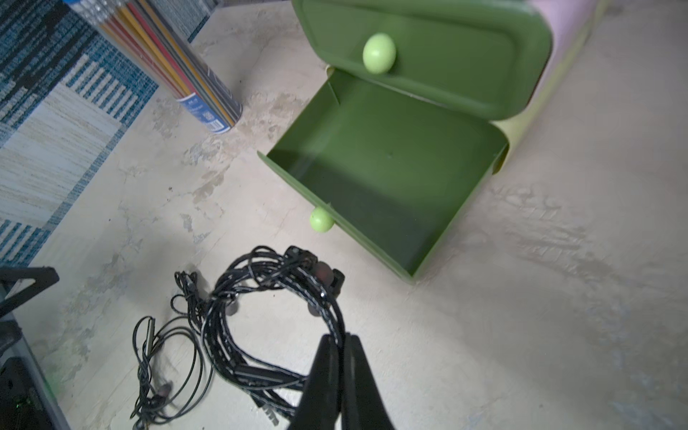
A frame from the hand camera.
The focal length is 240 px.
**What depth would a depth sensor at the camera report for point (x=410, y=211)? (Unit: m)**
approximately 0.248 metres

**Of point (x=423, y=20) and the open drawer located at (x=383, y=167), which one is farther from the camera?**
the open drawer located at (x=383, y=167)

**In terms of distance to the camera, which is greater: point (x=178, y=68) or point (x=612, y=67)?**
point (x=178, y=68)

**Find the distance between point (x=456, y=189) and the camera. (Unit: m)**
approximately 0.237 metres

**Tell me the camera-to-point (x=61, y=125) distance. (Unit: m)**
approximately 0.488 metres

